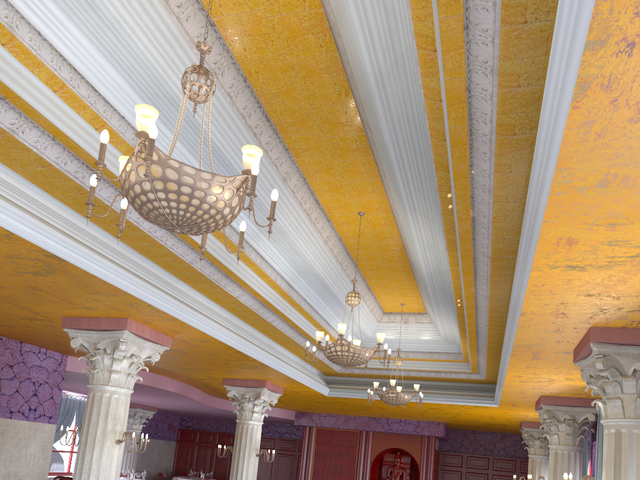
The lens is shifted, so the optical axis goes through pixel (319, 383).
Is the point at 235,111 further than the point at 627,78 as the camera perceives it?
Yes

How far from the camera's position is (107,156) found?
4.46m

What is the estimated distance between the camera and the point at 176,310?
21.6 feet

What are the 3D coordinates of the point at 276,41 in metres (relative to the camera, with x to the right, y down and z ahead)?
(-0.35, -2.75, 4.30)

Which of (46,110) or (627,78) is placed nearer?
(627,78)

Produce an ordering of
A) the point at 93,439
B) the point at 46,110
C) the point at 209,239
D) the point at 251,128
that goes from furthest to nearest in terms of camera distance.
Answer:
the point at 93,439 → the point at 209,239 → the point at 251,128 → the point at 46,110

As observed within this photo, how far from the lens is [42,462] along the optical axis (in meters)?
10.3

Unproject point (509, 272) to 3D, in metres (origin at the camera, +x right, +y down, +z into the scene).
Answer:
(1.98, -1.17, 5.60)

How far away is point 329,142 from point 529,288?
8.66ft

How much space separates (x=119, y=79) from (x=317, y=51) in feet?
5.18

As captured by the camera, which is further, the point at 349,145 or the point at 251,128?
the point at 349,145

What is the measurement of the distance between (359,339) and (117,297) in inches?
265

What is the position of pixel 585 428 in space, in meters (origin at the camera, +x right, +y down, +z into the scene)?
(4.86, 0.81, 9.77)

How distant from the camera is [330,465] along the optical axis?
1807cm

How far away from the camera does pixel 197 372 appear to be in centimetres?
1126

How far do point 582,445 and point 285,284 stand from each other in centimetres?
623

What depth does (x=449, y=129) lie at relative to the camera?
3.53m

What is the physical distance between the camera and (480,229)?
4.81 meters

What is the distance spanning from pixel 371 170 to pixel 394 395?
16.5 feet

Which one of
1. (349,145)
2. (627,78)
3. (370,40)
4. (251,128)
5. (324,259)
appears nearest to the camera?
(627,78)

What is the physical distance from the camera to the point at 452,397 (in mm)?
12212

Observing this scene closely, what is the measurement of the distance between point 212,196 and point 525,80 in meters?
1.81

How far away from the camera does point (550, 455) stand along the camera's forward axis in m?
10.1
